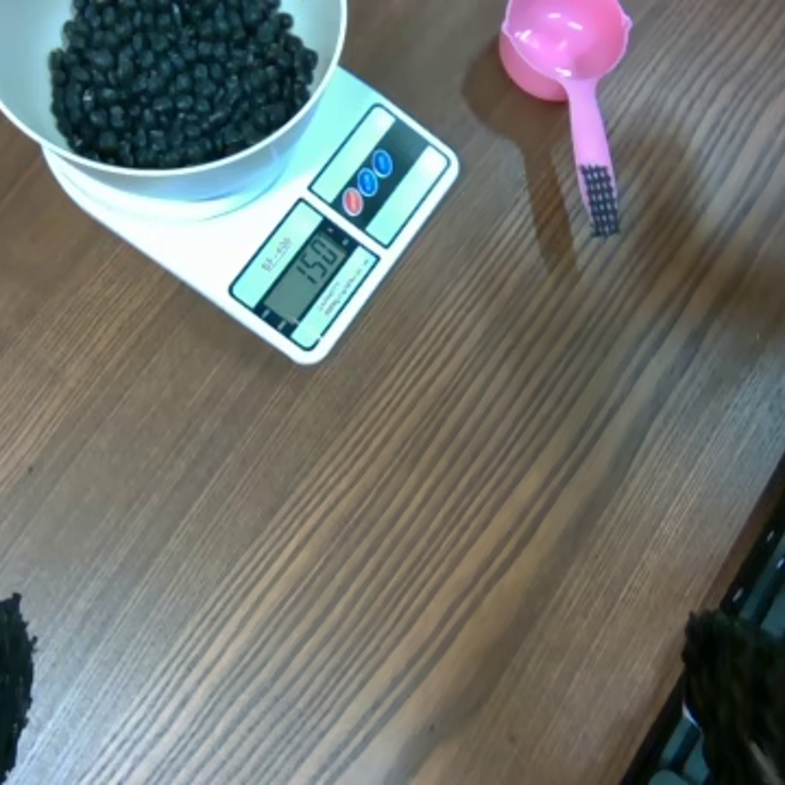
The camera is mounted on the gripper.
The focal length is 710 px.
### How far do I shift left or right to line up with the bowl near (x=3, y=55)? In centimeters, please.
Left: 16.9 centimeters

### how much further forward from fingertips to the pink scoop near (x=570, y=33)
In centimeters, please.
39.3 centimeters

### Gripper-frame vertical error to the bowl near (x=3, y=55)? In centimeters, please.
Up: 7.1 centimeters

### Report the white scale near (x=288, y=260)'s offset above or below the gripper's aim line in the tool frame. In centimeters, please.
Down: 3.0 centimeters

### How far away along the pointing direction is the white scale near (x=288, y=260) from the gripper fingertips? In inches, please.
11.9 inches

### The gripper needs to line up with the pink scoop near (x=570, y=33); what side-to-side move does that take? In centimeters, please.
Right: 11.4 centimeters

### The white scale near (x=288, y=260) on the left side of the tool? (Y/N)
Y

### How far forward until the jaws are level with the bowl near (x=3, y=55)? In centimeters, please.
28.2 centimeters

